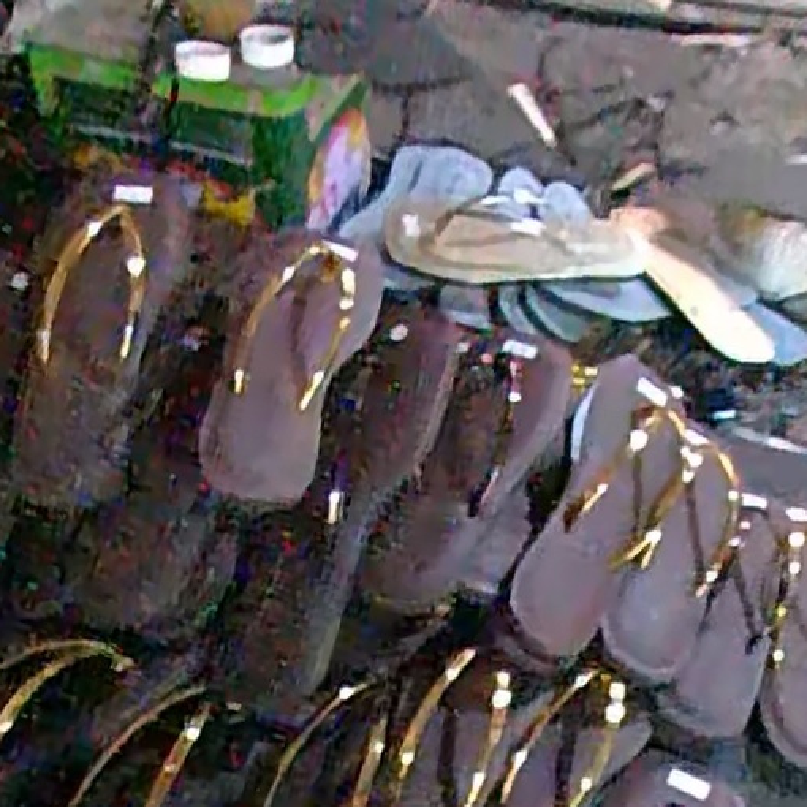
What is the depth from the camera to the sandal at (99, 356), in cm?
71.1
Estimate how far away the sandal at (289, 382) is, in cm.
69.1
